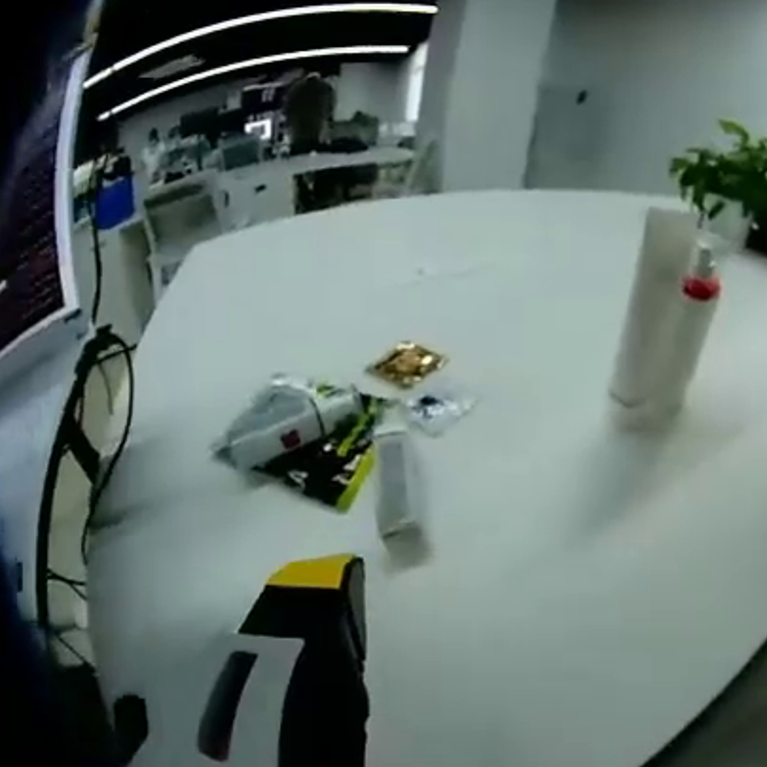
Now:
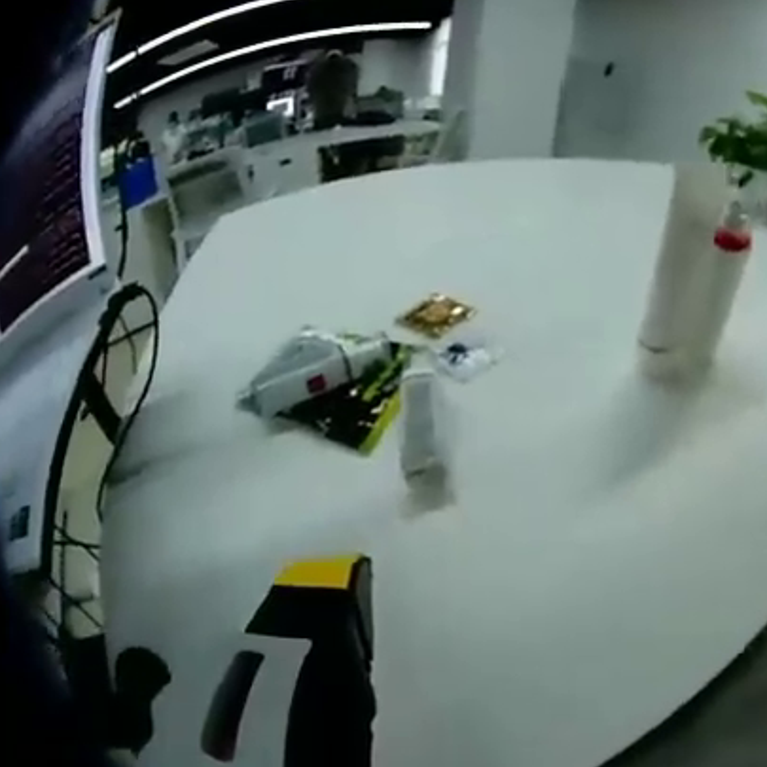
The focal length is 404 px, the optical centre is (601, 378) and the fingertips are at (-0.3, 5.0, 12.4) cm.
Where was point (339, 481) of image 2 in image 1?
[318, 535]
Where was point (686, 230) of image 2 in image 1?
[656, 279]
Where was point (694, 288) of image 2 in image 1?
[663, 338]
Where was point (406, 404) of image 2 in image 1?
[379, 464]
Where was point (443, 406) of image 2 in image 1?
[417, 463]
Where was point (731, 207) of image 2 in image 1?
[701, 255]
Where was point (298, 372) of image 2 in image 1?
[271, 428]
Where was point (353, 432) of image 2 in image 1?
[328, 489]
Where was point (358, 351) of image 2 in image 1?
[330, 405]
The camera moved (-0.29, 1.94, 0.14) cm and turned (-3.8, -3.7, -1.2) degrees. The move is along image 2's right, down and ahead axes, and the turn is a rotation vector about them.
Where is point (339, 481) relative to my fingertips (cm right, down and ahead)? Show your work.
In image 1: (318, 535)
Lens distortion: too large to triangulate
Depth by eye ~ 22.0 cm
Right of the camera ~ -17.3 cm
Down from the camera ~ 6.8 cm
From the fingertips = (right, down, depth) - fingertips = (-17.3, 6.8, 22.0) - (-0.3, 5.0, 12.4) = (-17.0, 1.8, 9.6) cm
Between the fingers? no
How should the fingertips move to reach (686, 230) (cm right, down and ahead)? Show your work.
In image 1: (656, 279)
Lens distortion: too large to triangulate
Depth by eye ~ 26.3 cm
Right of the camera ~ 5.9 cm
Down from the camera ~ -10.3 cm
From the fingertips = (right, down, depth) - fingertips = (5.9, -10.3, 26.3) - (-0.3, 5.0, 12.4) = (6.2, -15.3, 13.9) cm
Between the fingers? no
